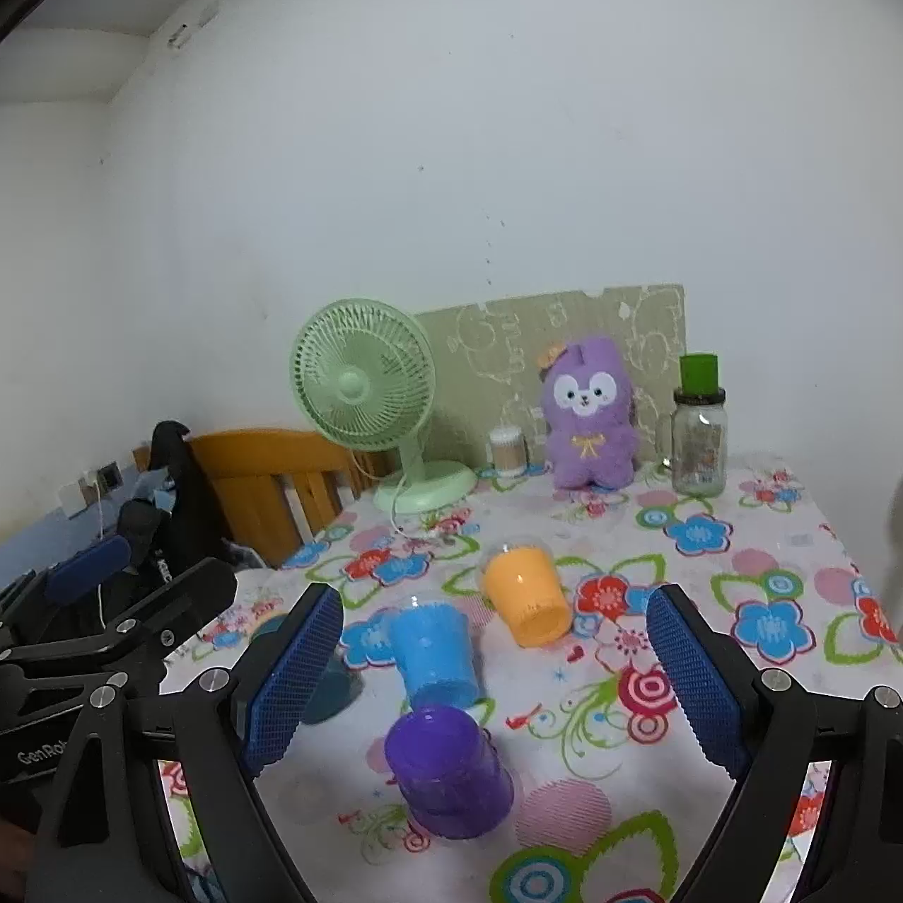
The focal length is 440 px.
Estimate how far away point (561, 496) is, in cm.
62.4
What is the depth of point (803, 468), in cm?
61.4
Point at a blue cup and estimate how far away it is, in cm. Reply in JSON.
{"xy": [432, 647], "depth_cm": 29.9}
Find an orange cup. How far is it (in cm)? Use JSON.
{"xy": [522, 586], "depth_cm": 35.4}
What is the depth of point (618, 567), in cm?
44.1
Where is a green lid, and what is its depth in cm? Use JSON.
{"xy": [699, 369], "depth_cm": 49.2}
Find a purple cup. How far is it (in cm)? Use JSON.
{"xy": [455, 787], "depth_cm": 17.7}
